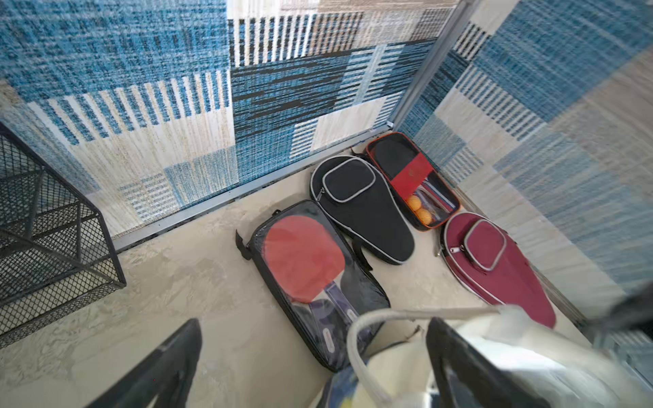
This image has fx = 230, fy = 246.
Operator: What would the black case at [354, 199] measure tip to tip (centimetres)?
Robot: 28.9
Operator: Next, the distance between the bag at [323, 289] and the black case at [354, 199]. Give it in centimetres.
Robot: 20.8
